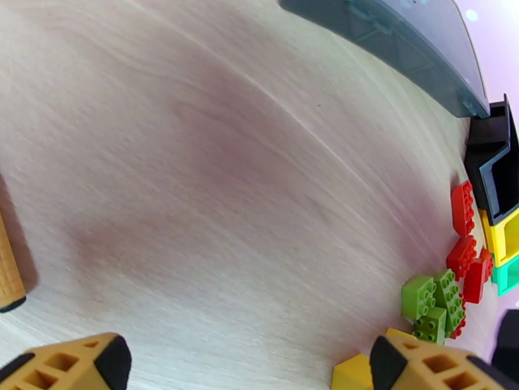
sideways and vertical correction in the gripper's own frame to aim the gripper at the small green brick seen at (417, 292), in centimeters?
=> Right by 14.7 centimeters / down by 7.4 centimeters
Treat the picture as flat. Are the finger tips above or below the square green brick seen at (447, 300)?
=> Below
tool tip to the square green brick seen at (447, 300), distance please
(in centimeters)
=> 25.0 centimeters
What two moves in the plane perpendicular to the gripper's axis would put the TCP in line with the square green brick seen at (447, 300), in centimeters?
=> Right by 20.4 centimeters / down by 9.9 centimeters
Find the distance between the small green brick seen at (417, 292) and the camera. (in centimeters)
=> 21.1 centimeters
